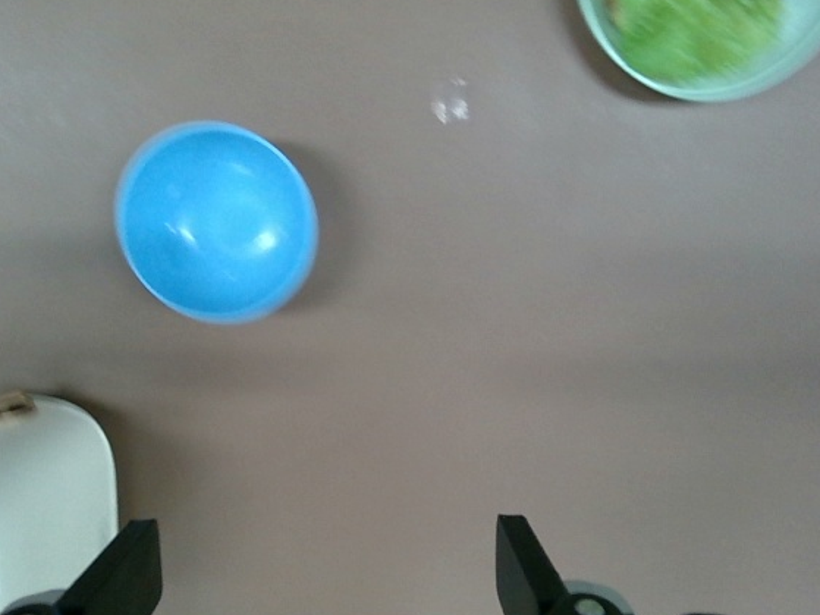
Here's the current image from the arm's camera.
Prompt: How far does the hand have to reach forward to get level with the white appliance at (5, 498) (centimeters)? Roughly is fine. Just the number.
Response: 18

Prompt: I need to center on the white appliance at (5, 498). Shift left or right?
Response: left

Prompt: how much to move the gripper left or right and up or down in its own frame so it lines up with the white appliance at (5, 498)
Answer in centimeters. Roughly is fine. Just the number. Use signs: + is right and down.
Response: -22, 7

